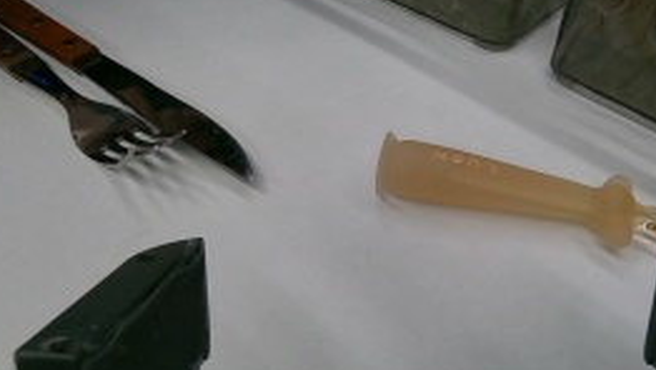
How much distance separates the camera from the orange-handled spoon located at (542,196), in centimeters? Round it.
16cm
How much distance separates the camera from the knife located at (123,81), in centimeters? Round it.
23cm
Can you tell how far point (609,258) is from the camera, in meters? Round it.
0.15m
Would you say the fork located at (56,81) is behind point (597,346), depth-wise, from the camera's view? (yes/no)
yes
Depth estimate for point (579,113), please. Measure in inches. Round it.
8in
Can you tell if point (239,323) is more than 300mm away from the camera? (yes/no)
no
